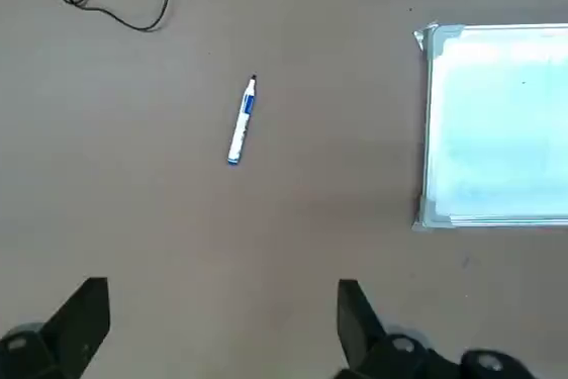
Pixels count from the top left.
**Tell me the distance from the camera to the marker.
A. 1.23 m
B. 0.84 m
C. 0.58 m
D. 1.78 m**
C.

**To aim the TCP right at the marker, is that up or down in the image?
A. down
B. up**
B.

